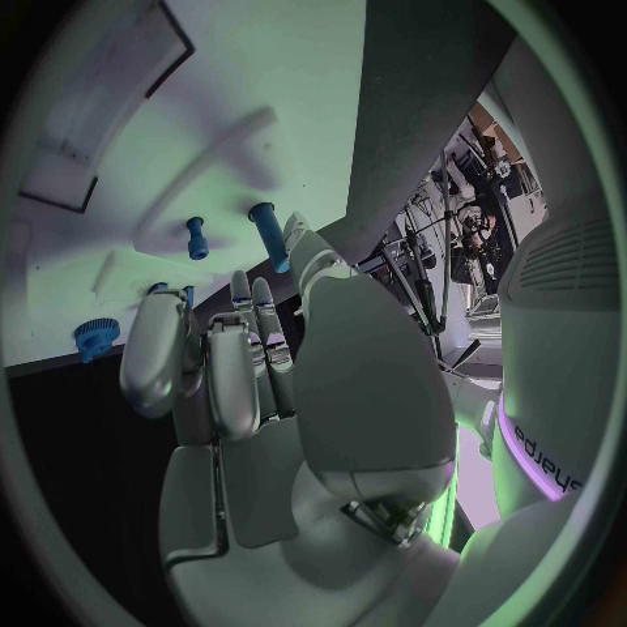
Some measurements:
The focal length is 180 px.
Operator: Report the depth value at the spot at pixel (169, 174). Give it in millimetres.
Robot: approximately 62 mm
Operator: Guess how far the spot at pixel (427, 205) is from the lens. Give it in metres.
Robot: approximately 2.086 m
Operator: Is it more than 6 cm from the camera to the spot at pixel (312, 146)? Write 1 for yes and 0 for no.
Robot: 1
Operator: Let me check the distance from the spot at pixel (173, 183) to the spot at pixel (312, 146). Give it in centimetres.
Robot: approximately 8.7 cm
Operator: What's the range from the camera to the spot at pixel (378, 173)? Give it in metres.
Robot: approximately 0.158 m
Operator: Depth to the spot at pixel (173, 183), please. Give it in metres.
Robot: approximately 0.067 m
